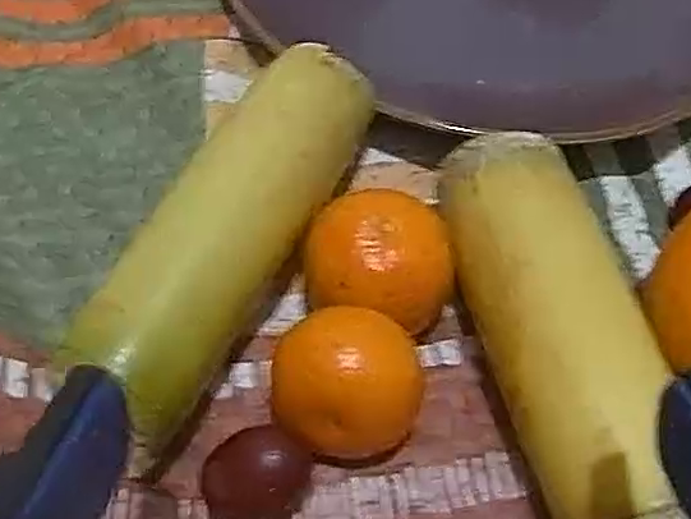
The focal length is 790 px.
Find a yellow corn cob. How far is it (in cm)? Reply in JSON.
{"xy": [572, 356], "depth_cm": 15.8}
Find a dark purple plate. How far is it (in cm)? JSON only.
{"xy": [480, 21], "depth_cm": 26.5}
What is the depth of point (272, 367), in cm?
16.0
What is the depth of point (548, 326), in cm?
16.4
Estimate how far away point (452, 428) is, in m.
0.174
